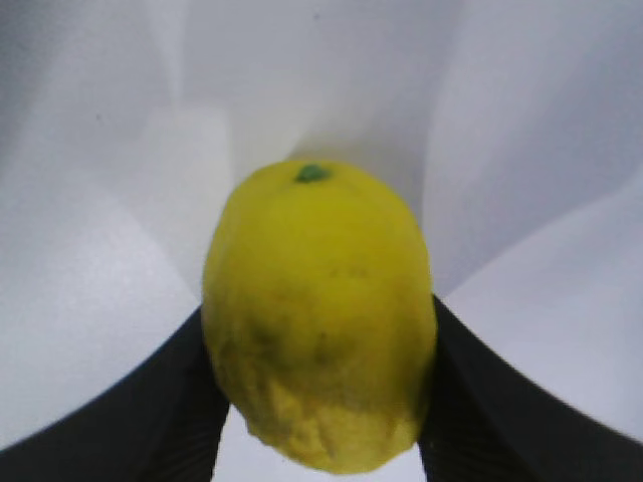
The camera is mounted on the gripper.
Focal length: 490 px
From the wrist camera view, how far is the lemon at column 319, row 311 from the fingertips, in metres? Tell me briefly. From the fingertips, the distance to the lemon at column 319, row 311 comes to 0.042 m.
